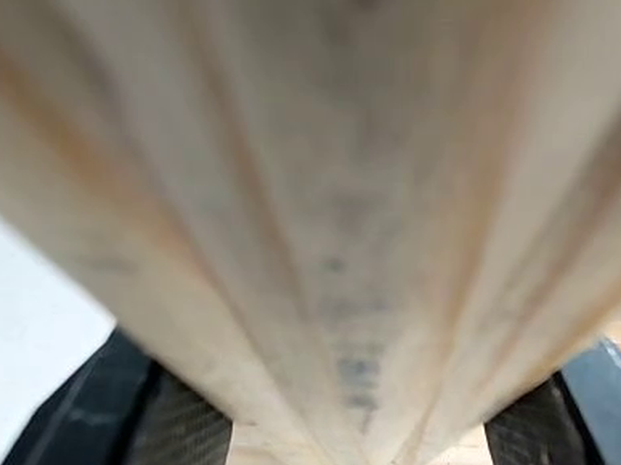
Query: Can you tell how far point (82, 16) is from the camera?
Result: Looks like 1.4 in.
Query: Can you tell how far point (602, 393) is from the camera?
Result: Looks like 2.3 in.
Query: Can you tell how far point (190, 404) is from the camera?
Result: Looks like 2.8 in.
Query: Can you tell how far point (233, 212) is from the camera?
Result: Looks like 1.8 in.
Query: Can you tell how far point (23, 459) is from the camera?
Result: Looks like 2.3 in.
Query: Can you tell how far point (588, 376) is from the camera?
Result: Looks like 2.4 in.
